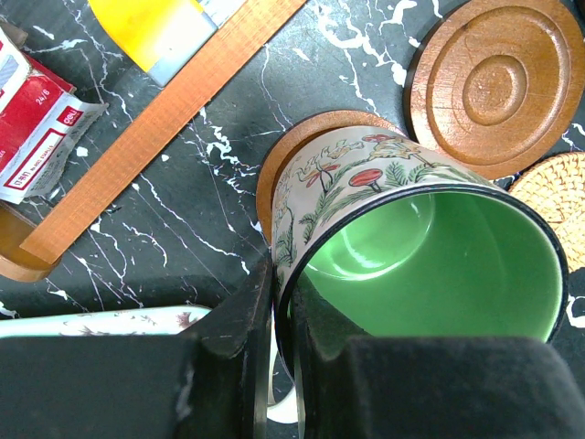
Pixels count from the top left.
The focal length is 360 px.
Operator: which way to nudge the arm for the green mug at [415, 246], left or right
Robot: Right, judging by the image.
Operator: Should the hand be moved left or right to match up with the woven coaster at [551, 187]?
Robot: I'm going with right.
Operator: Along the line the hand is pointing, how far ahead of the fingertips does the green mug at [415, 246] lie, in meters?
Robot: Estimated 0.040 m.
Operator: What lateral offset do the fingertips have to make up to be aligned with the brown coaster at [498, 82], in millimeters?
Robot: Close to 131 mm right.
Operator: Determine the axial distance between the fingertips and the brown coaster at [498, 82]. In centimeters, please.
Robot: Around 12.3 cm to go.
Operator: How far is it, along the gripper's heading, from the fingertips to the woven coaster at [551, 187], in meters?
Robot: It's 0.095 m.
